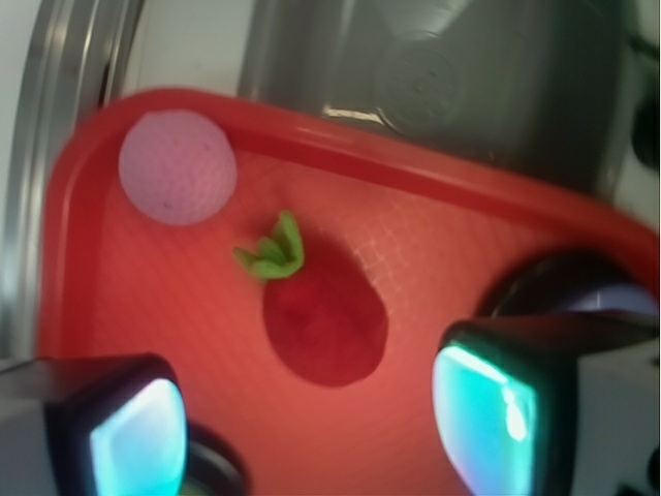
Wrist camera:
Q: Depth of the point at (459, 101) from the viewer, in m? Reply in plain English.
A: In camera coordinates, the point at (459, 101) has a depth of 0.140 metres.
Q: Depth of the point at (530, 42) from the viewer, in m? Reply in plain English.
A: In camera coordinates, the point at (530, 42) has a depth of 0.135 metres.
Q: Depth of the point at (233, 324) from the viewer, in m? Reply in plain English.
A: In camera coordinates, the point at (233, 324) has a depth of 0.156 metres.
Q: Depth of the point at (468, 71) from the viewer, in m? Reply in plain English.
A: In camera coordinates, the point at (468, 71) has a depth of 0.137 metres.
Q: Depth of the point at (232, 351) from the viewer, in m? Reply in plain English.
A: In camera coordinates, the point at (232, 351) has a depth of 0.159 metres.
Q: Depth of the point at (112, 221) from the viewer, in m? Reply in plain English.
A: In camera coordinates, the point at (112, 221) has a depth of 0.146 metres.
